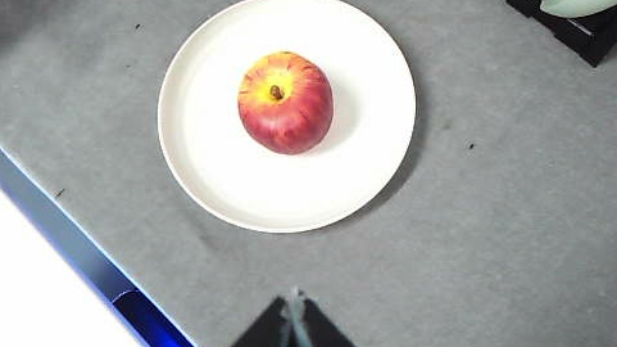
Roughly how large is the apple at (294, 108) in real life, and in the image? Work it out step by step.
Real span ~ 7.0 cm
Edge pixels: (245, 76), (326, 130)
Span in the image = sqrt((326 - 245)**2 + (130 - 76)**2) = 97 px
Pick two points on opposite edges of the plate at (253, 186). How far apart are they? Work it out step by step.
Real span ~ 20.1 cm
Edge pixels: (158, 112), (414, 112)
Span in the image = 414 - 158 = 256 px
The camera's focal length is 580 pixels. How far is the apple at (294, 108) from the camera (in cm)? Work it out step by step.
Distance = focal length * real span / span in the image = 580 * 7.0 / 97 = 41.9 cm
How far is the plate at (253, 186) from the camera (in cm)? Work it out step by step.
Distance = focal length * real span / span in the image = 580 * 20.1 / 256 = 45.5 cm
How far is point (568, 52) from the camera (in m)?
0.47
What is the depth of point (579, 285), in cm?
41.6
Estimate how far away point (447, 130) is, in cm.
45.7
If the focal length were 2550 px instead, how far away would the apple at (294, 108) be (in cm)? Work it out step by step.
Distance = focal length * real span / span in the image = 2550 * 7.0 / 97 = 184.0 cm
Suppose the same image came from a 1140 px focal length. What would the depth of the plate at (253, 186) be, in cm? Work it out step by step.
Distance = focal length * real span / span in the image = 1140 * 20.1 / 256 = 89.5 cm
